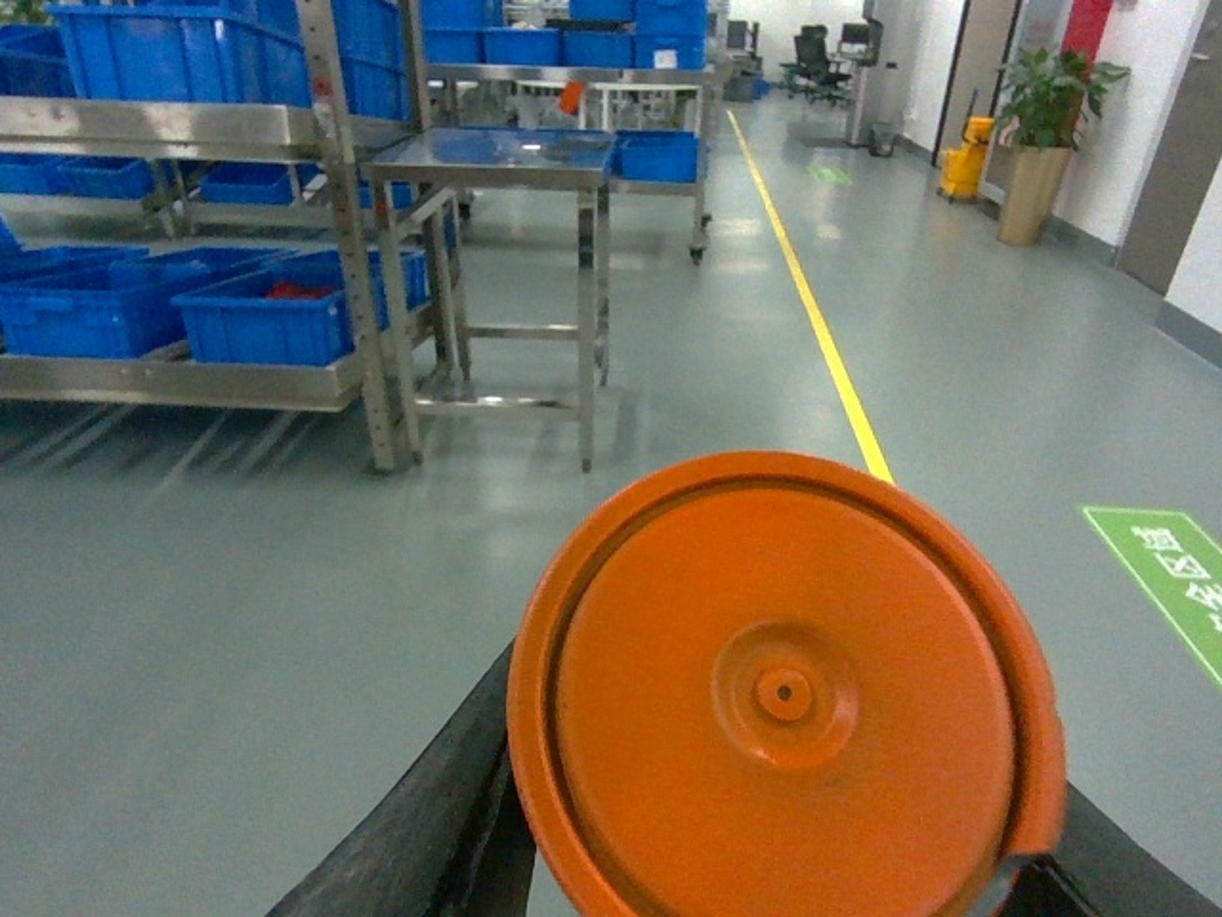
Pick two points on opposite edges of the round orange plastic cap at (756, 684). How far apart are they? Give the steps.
Physical size: about 4.7 cm
Edge pixels: (510, 684), (1051, 684)
Size in the image = 1051 - 510 = 541 px
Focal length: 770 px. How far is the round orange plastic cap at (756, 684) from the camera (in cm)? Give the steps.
Depth = focal length * physical size / size in the image = 770 * 4.7 / 541 = 6.7 cm
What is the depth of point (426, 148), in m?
1.895
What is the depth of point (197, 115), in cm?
145.4
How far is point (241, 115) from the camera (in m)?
1.451
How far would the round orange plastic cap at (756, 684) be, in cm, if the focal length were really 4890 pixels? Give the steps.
Depth = focal length * physical size / size in the image = 4890 * 4.7 / 541 = 42.5 cm
